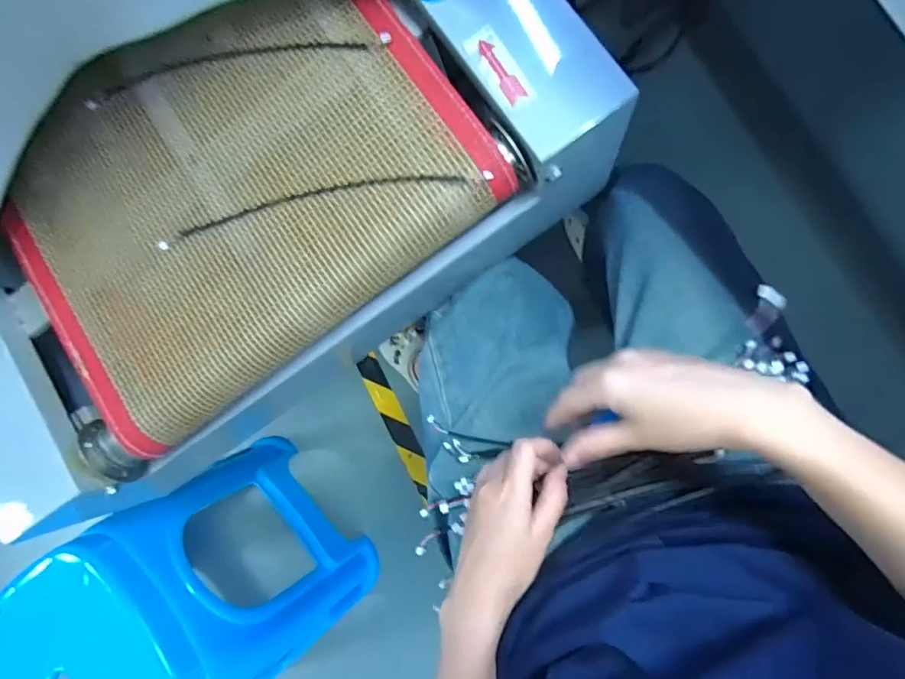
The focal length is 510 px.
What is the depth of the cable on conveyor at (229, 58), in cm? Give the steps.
Edge pixels: (85, 103), (369, 44)
Actual span ≈ 25.1 cm
Span in pixels = sqrt((369 - 85)^2 + (103 - 44)^2) = 290 px
Distance from the camera = focal length * actual span / span in pixels = 510 * 25.1 / 290 = 44.1 cm
